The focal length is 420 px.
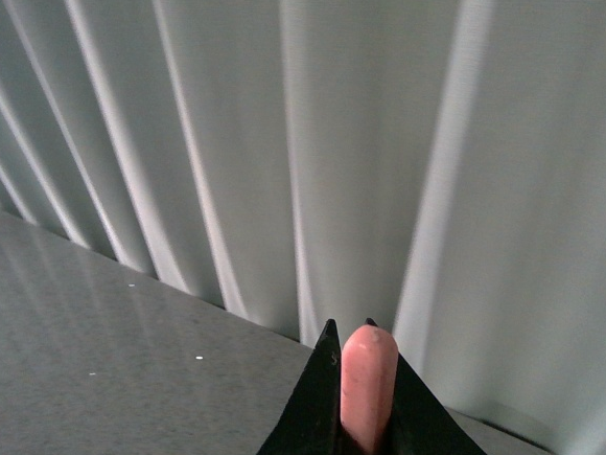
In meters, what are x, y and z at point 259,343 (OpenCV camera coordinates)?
(-0.062, 0.166, 0.590)

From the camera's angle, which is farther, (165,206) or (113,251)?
(113,251)

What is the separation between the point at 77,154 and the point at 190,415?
40.4 centimetres

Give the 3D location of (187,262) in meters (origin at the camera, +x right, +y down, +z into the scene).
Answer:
(-0.174, 0.052, 0.626)

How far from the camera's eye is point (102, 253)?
32.39 inches

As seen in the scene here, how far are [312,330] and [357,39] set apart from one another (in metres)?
0.354

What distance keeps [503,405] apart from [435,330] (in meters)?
0.131

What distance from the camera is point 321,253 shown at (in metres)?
0.472

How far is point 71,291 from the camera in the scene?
731 mm

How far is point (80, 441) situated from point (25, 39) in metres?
0.500

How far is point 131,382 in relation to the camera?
0.544 meters

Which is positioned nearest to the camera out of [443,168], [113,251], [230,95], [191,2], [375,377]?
[375,377]

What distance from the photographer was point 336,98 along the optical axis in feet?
1.184

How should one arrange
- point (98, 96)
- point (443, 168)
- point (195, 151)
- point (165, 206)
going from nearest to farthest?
1. point (443, 168)
2. point (195, 151)
3. point (98, 96)
4. point (165, 206)

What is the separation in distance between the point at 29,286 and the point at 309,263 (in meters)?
0.582

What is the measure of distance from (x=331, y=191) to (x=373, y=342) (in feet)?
1.175

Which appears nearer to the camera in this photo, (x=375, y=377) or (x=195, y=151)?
(x=375, y=377)

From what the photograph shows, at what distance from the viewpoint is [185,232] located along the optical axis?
59.3cm

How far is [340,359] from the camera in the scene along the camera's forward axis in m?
0.080

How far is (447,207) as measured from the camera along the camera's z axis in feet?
1.149

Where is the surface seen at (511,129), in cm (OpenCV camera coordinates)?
(14.7, -6.9, 29.3)

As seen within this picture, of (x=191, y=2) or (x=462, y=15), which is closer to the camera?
(x=462, y=15)

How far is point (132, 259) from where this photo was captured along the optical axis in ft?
2.368
